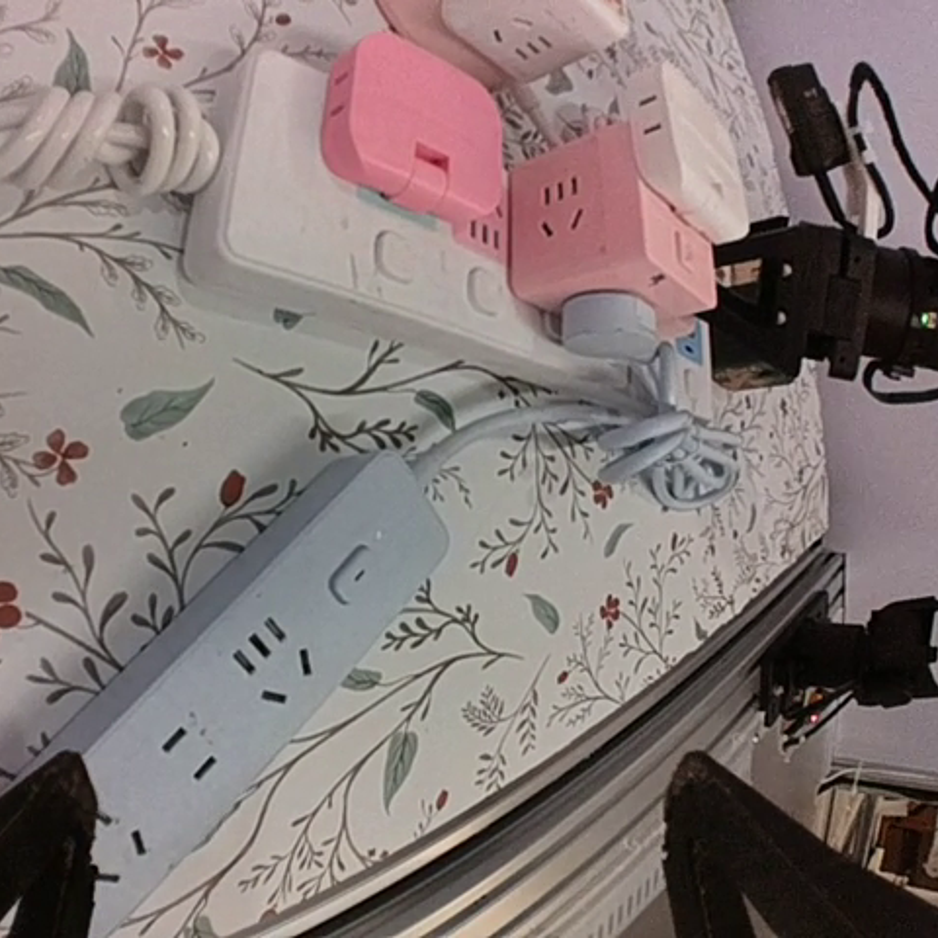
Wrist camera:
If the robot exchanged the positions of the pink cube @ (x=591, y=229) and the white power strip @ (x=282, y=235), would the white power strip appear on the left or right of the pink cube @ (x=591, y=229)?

right

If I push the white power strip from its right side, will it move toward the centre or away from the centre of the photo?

away from the centre

